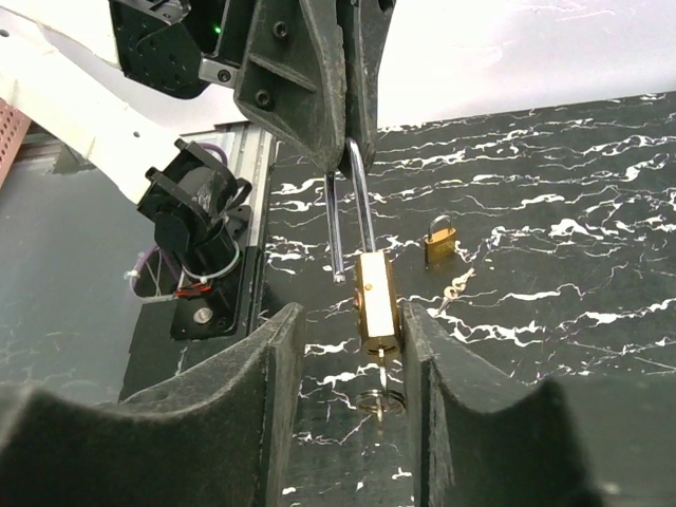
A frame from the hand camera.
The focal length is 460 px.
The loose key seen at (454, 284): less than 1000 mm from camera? yes
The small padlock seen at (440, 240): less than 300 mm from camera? no
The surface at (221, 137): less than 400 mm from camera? no
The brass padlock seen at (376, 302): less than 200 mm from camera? yes
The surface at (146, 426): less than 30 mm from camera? no
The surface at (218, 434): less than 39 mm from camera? no
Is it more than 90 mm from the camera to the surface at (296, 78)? yes
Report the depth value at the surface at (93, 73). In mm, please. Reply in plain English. The camera is 695 mm from the surface at (93, 73).
